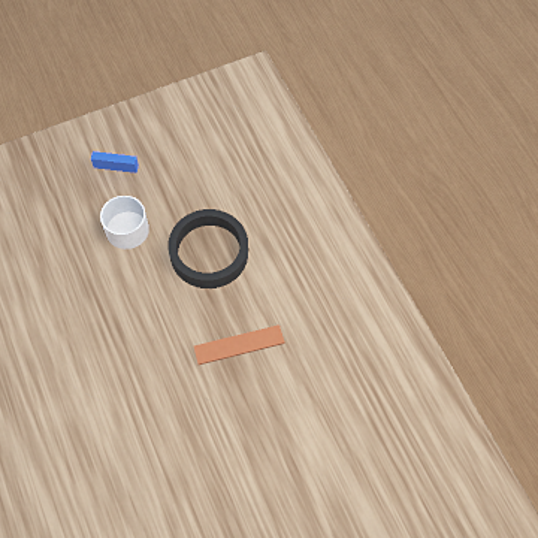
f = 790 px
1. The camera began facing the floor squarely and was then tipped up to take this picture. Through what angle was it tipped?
26°
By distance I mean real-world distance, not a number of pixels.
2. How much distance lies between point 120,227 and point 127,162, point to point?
3 inches
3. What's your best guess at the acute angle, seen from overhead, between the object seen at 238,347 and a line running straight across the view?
15°
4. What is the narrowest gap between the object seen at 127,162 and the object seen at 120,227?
2 inches
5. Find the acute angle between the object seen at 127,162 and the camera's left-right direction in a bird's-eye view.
8°
